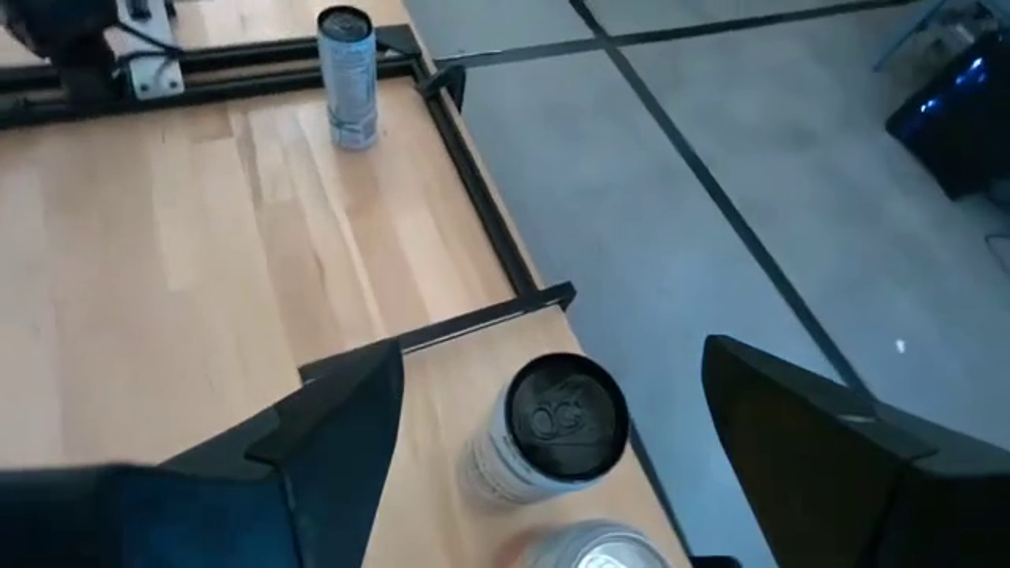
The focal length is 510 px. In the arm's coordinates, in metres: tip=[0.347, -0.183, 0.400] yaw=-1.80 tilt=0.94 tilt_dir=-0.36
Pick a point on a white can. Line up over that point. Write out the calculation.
White can: at (549, 426)
Going straight down, the gripper lands at: (448, 529)
Error right in the picture ≈ 0.027 m
Error up in the picture ≈ 0.021 m
Picture right, in the arm's axes = (cos(yaw), sin(yaw)) = (cos(-1.80), sin(-1.80)) = (-0.227, -0.974)
Picture up, in the arm's axes = (-sin(yaw), cos(yaw)) = (0.974, -0.227)
Move = error right × picture right + error up × picture up = 0.027 × (-0.227, -0.974) + 0.021 × (0.974, -0.227) = (0.014, -0.031) m
New position = tip + move = (0.347, -0.183) + (0.014, -0.031) = (0.361, -0.214) m
Length of the move = √(0.014² + (-0.031)²) = 0.034 m
Lined up before moving (within 0.02 m)? 0.034 ≥ 0.02, so no
